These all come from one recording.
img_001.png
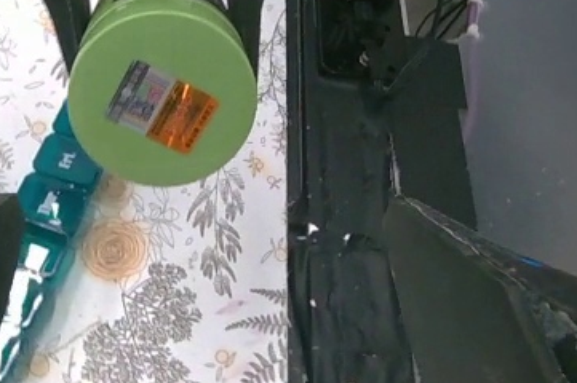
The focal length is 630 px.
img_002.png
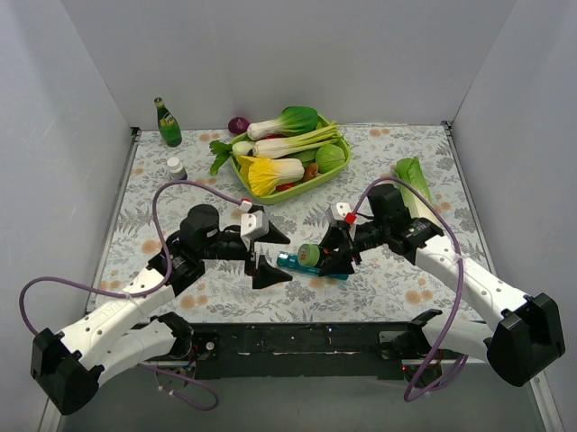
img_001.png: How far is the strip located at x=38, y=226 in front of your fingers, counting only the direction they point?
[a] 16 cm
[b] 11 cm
[b] 11 cm
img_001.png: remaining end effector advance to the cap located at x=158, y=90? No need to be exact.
3 cm
